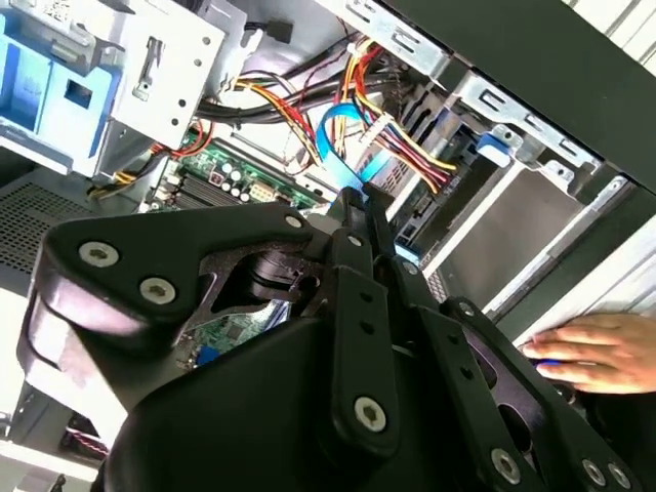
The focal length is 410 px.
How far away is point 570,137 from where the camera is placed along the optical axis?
0.606 feet

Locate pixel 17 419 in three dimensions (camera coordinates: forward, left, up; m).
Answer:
(0.323, 0.248, -0.141)

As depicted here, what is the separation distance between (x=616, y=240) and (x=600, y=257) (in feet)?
0.038

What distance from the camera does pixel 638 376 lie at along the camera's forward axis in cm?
40.6

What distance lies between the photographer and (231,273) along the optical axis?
0.355 feet

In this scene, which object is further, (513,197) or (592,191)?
(513,197)

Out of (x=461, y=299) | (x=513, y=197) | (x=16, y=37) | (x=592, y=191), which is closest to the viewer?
(x=461, y=299)

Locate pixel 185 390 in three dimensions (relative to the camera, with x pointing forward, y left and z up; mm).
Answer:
(62, 22, -23)

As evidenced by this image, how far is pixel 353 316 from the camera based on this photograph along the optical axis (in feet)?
0.282

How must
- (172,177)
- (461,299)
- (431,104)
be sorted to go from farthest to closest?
(172,177), (431,104), (461,299)

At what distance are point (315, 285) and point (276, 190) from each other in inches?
10.03

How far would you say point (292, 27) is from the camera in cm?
31.1

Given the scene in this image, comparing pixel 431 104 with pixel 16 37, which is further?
pixel 431 104

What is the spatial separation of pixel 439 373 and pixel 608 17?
1.167ft

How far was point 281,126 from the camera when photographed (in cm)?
34.5

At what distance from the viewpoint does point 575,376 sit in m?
0.420

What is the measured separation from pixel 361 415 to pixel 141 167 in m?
0.346

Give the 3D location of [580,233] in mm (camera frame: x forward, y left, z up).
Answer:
(209, -132, 6)

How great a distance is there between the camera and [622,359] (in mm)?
409

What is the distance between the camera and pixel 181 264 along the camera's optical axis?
79mm

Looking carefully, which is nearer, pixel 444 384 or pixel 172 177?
pixel 444 384

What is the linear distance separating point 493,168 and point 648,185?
7.0 cm

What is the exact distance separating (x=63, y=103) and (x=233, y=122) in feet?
0.416
